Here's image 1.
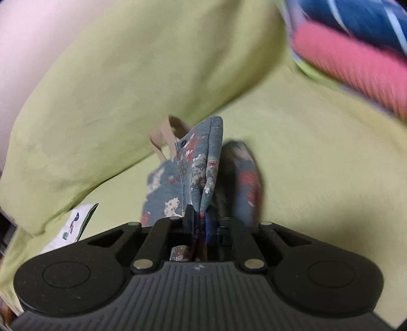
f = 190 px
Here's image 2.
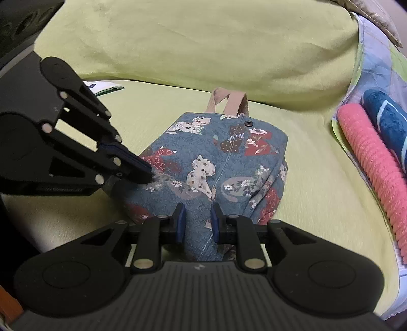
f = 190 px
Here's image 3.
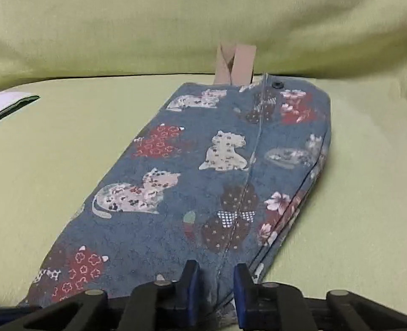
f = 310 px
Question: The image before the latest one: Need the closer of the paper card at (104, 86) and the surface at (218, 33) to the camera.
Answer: The surface at (218, 33).

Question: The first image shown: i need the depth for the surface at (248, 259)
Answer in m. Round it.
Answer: ~0.06 m.

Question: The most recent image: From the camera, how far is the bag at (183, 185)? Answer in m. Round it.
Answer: ~0.22 m.

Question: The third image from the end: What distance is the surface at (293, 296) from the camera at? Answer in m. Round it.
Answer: ~0.04 m.

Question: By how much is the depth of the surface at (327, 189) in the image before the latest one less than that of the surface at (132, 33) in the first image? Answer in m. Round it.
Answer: 0.06 m.

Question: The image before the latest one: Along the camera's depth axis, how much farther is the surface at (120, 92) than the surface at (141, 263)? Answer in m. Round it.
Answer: ~0.44 m.

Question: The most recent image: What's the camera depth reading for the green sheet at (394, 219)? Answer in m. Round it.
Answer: ~0.23 m.

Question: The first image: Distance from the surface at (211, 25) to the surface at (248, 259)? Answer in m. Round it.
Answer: ~0.44 m.

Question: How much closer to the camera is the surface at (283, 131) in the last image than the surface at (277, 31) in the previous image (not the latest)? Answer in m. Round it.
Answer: 0.11 m.

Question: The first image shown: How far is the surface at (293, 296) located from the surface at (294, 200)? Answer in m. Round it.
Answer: ~0.17 m.

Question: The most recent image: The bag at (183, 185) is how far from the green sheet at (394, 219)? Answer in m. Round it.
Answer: ~0.18 m.

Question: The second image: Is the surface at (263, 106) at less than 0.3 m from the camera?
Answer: No.

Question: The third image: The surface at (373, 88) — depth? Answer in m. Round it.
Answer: ~0.50 m.

